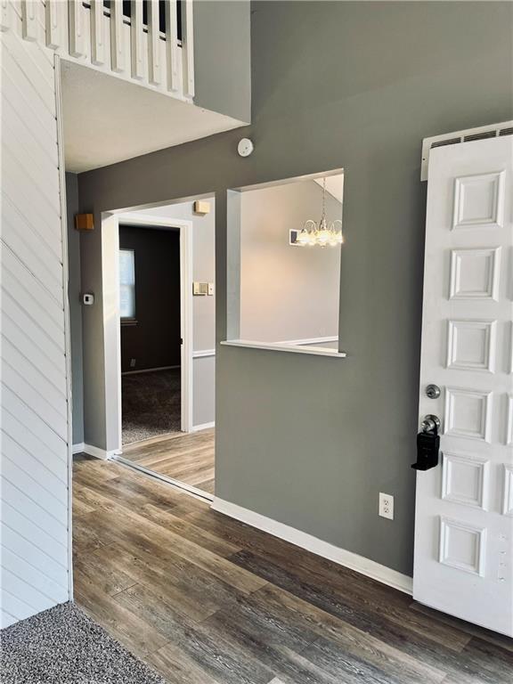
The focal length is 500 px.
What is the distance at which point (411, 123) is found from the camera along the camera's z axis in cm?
231

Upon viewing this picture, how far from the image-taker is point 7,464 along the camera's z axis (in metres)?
2.10

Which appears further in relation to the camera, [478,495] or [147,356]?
[147,356]

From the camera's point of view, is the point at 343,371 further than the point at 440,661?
Yes

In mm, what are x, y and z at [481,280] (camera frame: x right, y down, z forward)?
(920, -250, 2051)

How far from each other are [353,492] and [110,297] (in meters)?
2.68

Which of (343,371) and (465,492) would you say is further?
(343,371)

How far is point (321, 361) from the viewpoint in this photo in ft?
8.97

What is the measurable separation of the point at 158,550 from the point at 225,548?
1.26ft

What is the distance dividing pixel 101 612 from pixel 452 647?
60.3 inches

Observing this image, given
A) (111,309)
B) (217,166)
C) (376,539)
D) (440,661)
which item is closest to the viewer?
(440,661)

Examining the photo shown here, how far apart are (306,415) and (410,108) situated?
5.38ft

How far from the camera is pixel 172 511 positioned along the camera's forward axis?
11.0 ft

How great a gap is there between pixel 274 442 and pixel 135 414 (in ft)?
10.5

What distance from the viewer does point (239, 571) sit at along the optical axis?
2.63 metres

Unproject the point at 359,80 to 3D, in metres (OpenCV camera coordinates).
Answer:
(0.51, -1.30, 2.49)

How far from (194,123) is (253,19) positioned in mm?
696

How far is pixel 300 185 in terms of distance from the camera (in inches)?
216

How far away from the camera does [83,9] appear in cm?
217

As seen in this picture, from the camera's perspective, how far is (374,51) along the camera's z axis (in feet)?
7.97

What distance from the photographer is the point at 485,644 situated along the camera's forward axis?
82.0 inches

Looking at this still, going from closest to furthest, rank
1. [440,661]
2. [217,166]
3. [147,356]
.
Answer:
[440,661] < [217,166] < [147,356]

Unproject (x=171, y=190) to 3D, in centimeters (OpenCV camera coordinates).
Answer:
(-60, -107, 352)
